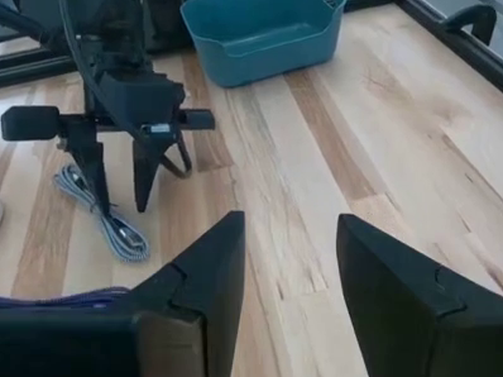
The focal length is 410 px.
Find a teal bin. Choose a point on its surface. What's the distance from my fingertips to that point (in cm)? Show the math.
Where the fingertips would meet: pixel (294, 231), depth ≈ 10.9 cm
Teal bin: pixel (262, 24), depth ≈ 62.2 cm
Forward = object depth − fingertip depth = 62.2 − 10.9 = 51.3 cm
Right of the fingertips ≈ 0.2 cm
Down from the fingertips ≈ -22.6 cm
Total distance = √(forward² + right² + down²) = √(51.3² + 0.2² + (-22.6)²) = 56.1 cm
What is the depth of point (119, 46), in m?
0.346
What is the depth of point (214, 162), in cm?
44.1
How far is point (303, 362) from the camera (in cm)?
28.0
